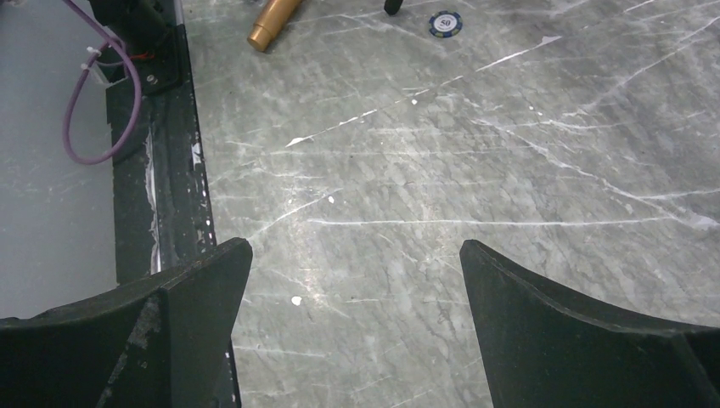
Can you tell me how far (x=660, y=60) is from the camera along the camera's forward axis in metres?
0.368

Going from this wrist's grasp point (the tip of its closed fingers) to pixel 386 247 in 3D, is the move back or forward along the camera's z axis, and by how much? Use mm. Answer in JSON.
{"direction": "forward", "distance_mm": 206}

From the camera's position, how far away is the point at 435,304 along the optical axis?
32.8 cm

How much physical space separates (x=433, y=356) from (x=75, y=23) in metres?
0.725

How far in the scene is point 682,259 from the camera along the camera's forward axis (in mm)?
301

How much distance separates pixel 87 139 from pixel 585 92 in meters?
0.609

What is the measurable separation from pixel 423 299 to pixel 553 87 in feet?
0.843

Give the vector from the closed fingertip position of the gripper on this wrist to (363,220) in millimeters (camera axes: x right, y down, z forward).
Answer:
(3, 0, 222)

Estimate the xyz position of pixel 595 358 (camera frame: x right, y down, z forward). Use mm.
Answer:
(39, 26, 62)

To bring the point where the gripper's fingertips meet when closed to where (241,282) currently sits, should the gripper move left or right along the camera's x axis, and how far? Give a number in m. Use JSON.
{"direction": "left", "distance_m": 0.043}

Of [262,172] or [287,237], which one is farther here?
[262,172]

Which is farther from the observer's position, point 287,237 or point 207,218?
point 207,218

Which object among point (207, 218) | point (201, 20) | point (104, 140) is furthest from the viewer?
point (201, 20)

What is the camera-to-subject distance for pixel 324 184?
39.5cm

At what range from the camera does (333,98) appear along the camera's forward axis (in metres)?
0.434

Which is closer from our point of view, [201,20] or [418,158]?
[418,158]

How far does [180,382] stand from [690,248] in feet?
1.245

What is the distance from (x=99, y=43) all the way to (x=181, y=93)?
0.201 metres

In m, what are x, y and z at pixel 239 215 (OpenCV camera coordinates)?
(-0.139, 0.014, 0.403)

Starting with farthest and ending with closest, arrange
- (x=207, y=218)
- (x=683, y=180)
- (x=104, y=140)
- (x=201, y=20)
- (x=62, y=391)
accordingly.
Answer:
1. (x=201, y=20)
2. (x=104, y=140)
3. (x=207, y=218)
4. (x=683, y=180)
5. (x=62, y=391)

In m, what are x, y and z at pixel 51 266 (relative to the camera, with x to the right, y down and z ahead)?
(-0.369, 0.075, 0.426)

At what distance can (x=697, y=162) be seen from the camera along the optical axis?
326 mm

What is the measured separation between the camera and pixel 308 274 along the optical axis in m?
0.362

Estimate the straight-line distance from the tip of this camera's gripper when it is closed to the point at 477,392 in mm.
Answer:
222

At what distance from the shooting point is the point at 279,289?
0.363 meters

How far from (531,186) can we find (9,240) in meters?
0.612

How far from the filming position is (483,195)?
0.355 metres
